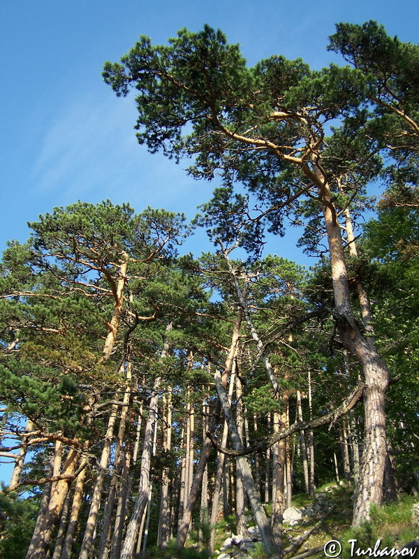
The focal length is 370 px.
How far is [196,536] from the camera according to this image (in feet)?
67.7

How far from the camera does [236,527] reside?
20.6 metres

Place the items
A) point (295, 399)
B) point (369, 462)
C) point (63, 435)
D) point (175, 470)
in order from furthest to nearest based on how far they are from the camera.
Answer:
point (295, 399) → point (175, 470) → point (63, 435) → point (369, 462)

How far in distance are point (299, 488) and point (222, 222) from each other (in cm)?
3117

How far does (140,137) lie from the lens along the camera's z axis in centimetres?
843

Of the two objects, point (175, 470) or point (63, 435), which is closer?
point (63, 435)

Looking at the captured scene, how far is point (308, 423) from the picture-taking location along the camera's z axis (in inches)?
243

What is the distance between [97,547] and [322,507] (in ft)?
68.3

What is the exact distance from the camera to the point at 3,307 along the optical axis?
11.2m

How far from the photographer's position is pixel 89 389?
9.84 metres

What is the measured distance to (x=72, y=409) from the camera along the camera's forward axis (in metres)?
8.60

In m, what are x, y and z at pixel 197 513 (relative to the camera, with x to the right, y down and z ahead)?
(-1.04, 19.90, 31.61)

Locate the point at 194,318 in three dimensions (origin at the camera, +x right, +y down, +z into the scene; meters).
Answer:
(-0.54, 1.41, 13.24)

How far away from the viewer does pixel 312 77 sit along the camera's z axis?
810 cm

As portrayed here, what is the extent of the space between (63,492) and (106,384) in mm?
3331

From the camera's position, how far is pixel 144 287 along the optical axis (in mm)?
14094

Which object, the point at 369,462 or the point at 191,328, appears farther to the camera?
the point at 191,328

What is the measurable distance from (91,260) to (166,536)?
17791 millimetres

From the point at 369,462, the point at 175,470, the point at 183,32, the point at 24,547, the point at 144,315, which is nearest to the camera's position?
the point at 369,462

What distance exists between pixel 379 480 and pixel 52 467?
44.2ft

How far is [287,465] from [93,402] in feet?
54.7

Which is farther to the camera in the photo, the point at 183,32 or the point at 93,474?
the point at 93,474

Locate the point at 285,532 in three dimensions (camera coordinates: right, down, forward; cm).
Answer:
(325, 1084, 1594)
